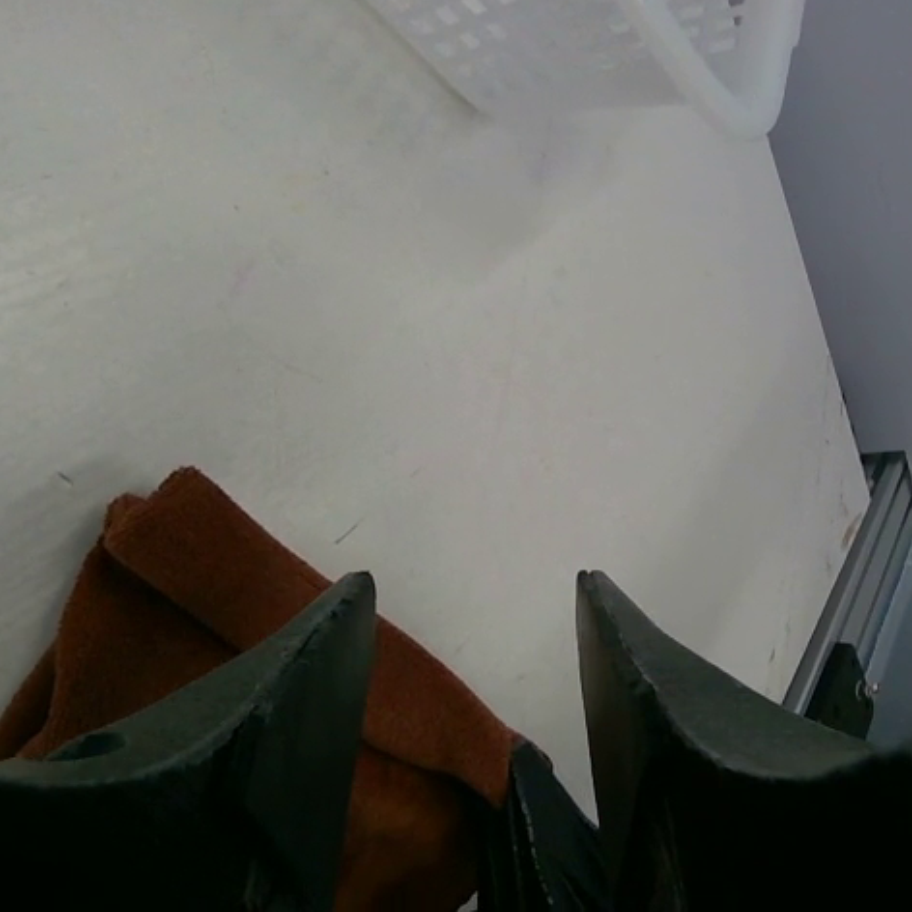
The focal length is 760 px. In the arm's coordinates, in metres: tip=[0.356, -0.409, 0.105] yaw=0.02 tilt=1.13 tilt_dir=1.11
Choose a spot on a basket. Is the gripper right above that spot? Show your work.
Basket: at (526, 51)
Where the gripper would land: (286, 563)
Gap right in the picture: about 0.056 m
Gap up in the picture: about 0.157 m
Picture right, in the arm's axes = (cos(yaw), sin(yaw)) = (cos(0.02), sin(0.02)) = (1.000, 0.020)
Picture up, in the arm's axes = (-sin(yaw), cos(yaw)) = (-0.020, 1.000)
Move = gap right * picture right + gap up * picture up = 0.056 * (1.000, 0.020) + 0.157 * (-0.020, 1.000) = (0.053, 0.158) m
Goal = tip + move = (0.356, -0.409) + (0.053, 0.158) = (0.409, -0.251) m
Distance to move = sqrt(0.053^2 + 0.158^2) = 0.167 m
Lined up (within 0.02 m)? 0.167 >= 0.02, so no
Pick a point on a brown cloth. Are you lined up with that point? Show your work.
Brown cloth: at (186, 582)
Where the gripper would land: (286, 563)
Gap right in the picture: about -0.025 m
Gap up in the picture: about -0.003 m
Picture right, in the arm's axes = (cos(yaw), sin(yaw)) = (cos(0.02), sin(0.02)) = (1.000, 0.020)
Picture up, in the arm's axes = (-sin(yaw), cos(yaw)) = (-0.020, 1.000)
Move = gap right * picture right + gap up * picture up = -0.025 * (1.000, 0.020) + (-0.003) * (-0.020, 1.000) = (-0.025, -0.004) m
Goal = tip + move = (0.356, -0.409) + (-0.025, -0.004) = (0.331, -0.413) m
Distance to move = sqrt((-0.025)^2 + (-0.004)^2) = 0.025 m
Lined up (within 0.02 m)? 0.025 >= 0.02, so no
